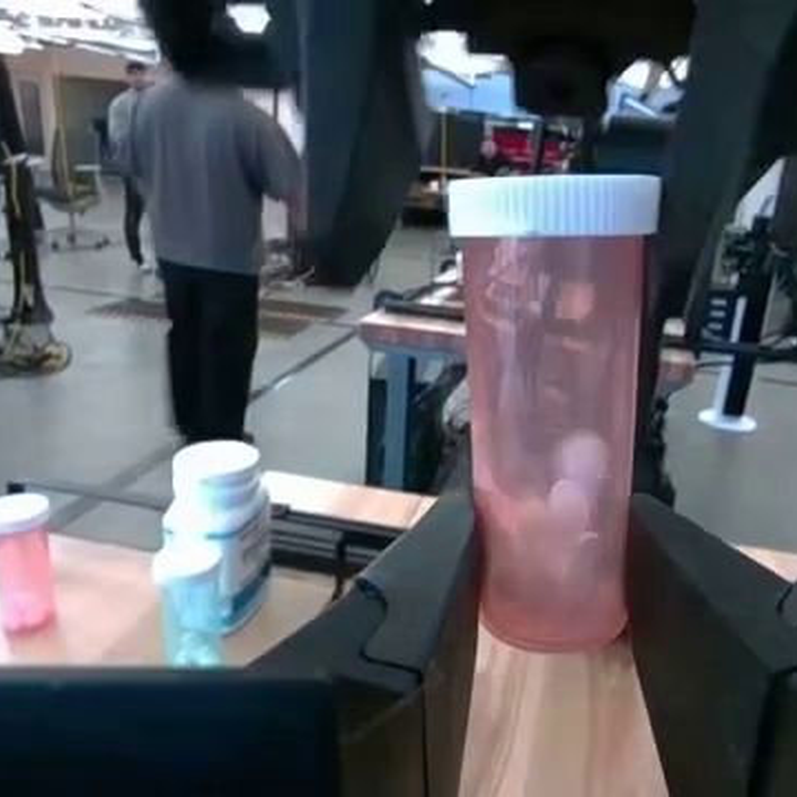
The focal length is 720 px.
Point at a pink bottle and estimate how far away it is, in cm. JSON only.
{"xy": [547, 231], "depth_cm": 8.7}
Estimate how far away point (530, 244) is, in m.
0.088
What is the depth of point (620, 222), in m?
0.089
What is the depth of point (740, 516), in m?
2.567
